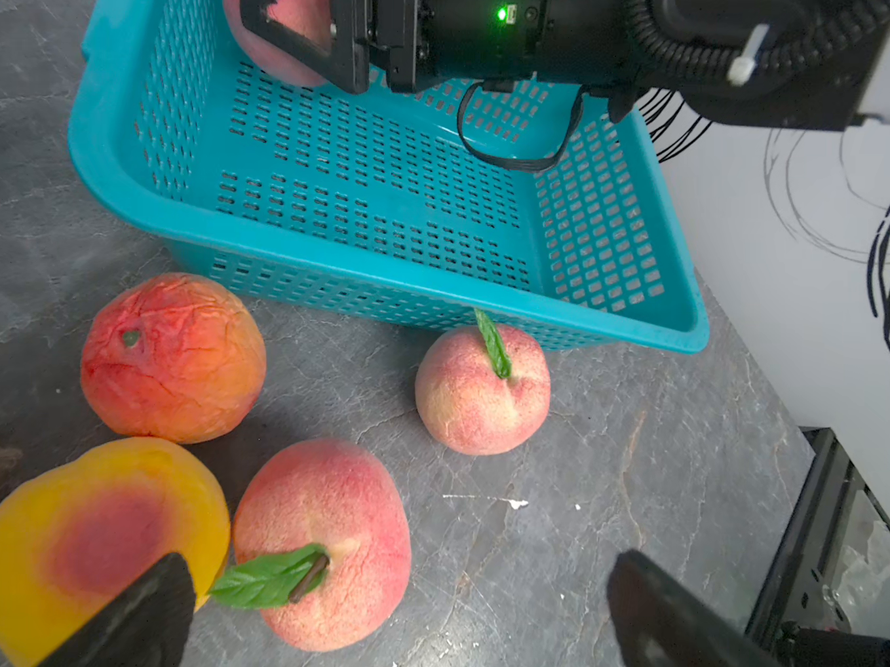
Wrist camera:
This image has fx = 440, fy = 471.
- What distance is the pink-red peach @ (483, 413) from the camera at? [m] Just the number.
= 0.233
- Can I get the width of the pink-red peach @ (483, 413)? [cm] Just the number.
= 7.6
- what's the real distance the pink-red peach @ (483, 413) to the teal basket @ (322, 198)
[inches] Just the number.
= 7.1
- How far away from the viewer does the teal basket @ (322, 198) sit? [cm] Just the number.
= 31.3
